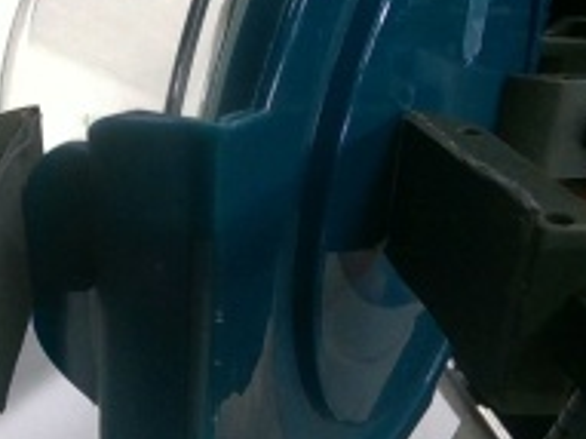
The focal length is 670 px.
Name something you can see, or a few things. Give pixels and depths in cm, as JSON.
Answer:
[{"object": "teal lid", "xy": [403, 84], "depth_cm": 11.3}]

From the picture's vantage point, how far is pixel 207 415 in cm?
9.0

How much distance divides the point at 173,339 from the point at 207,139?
2.8 cm

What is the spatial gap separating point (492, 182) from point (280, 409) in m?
0.047

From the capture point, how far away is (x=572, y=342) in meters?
0.086

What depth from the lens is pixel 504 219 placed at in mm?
86

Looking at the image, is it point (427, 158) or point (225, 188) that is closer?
point (225, 188)

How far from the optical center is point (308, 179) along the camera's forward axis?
3.79 inches

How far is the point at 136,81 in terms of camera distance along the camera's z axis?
99mm

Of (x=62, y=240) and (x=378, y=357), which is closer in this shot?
(x=62, y=240)

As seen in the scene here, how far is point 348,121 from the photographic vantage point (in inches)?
3.83

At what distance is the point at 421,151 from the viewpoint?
4.18 inches

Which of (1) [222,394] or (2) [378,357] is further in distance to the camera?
(2) [378,357]

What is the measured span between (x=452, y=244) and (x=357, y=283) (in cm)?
2.6

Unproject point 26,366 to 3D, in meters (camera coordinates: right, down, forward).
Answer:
(-0.158, 0.088, 0.379)

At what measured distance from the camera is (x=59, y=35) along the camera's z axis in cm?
12.3

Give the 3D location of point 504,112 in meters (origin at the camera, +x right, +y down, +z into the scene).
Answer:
(0.051, -0.027, 0.172)

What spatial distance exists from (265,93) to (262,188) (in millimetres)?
12
